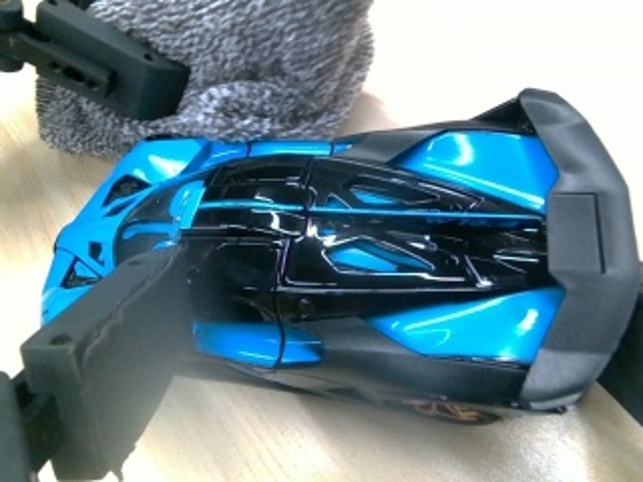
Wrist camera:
Compare the depth of point <342, 181> and point <97, 350>; which is closer to the camera? Return JSON. Answer: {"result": "point <97, 350>"}
Camera distance of point <414, 440>, in m? Return JSON. Answer: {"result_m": 0.096}
Camera-to-point <639, 448> range, in m? Return JSON. Answer: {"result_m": 0.083}
Need depth of point <169, 191> from the camera. Answer in m. Return JSON. Answer: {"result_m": 0.098}
Checking: how far is point <581, 288> from point <414, 440>, in m? Return JSON. Answer: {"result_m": 0.052}
Determine whether point <581, 288> is located at a distance greater than 0.1m from the camera. Return JSON. Answer: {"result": false}
Distance of point <322, 378> from the lens, in m? Return JSON. Answer: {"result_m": 0.079}
Could you tell me how far apart point <639, 448> and point <322, 378> really are, in m? Return JSON. Answer: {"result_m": 0.065}
